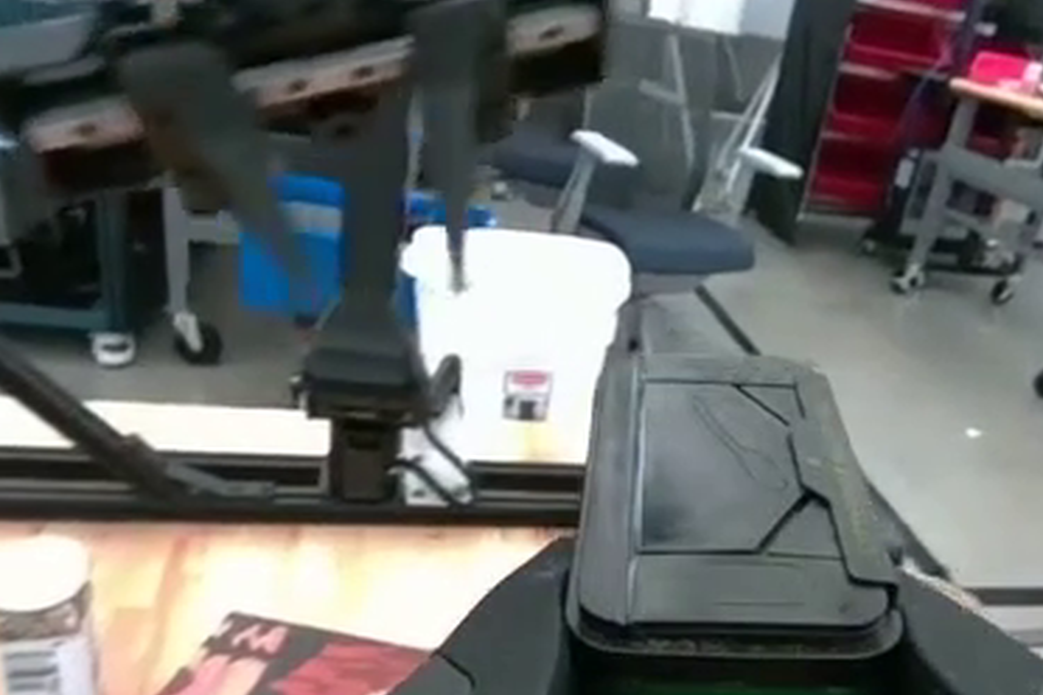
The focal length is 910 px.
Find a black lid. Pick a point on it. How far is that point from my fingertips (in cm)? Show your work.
Where the fingertips would meet: pixel (718, 584), depth ≈ 10.9 cm
Black lid: pixel (733, 553), depth ≈ 8.5 cm
Ahead = object depth − fingertip depth = 8.5 − 10.9 = -2.4 cm
Right of the fingertips ≈ -0.1 cm
Down from the fingertips ≈ -0.7 cm
Straight-line distance = √(ahead² + right² + down²) = √((-2.4)² + (-0.1)² + (-0.7)²) = 2.5 cm
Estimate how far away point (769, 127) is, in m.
4.705
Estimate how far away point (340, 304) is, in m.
0.621
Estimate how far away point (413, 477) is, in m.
0.731
